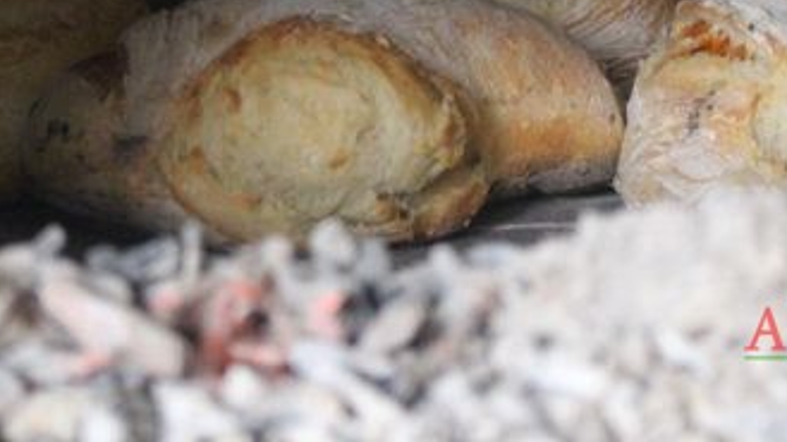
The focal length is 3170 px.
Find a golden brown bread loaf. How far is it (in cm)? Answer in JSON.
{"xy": [324, 115], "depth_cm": 138.4}
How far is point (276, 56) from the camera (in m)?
1.40
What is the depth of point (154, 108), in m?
1.44
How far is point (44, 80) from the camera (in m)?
1.50
